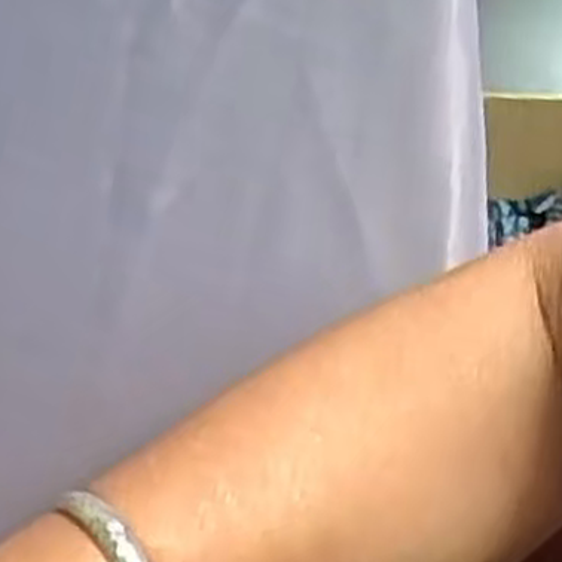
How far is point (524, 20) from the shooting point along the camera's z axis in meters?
1.333

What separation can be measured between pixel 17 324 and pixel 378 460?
6.86 inches

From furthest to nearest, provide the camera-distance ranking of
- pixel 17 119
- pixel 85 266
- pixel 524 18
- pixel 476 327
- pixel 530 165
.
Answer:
pixel 524 18 > pixel 530 165 > pixel 17 119 > pixel 85 266 > pixel 476 327

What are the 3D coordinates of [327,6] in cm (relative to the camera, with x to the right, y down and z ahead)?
(2.1, -12.4, 52.2)

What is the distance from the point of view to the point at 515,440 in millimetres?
320

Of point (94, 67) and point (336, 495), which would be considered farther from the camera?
point (94, 67)

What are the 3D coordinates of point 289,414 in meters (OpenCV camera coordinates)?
(0.002, 0.035, 0.312)

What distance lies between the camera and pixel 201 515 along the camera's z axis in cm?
29.8

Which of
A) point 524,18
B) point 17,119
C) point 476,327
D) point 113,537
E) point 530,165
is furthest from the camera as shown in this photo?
point 524,18

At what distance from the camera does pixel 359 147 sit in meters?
0.472

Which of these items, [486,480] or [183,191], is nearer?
[486,480]

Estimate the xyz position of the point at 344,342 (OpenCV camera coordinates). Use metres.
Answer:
(0.017, 0.017, 0.324)

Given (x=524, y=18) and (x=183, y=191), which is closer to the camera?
(x=183, y=191)

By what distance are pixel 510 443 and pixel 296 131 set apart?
0.195 metres

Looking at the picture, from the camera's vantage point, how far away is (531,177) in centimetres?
106.1

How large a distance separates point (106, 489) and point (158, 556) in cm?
2.6

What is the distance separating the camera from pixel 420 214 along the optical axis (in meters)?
0.450

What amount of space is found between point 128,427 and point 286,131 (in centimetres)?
14.5

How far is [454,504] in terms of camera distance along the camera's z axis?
0.316 metres

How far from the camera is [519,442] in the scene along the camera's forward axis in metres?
0.321

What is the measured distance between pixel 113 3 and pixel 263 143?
119 mm

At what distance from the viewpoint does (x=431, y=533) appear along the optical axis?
31.6cm

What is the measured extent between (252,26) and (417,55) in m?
0.074
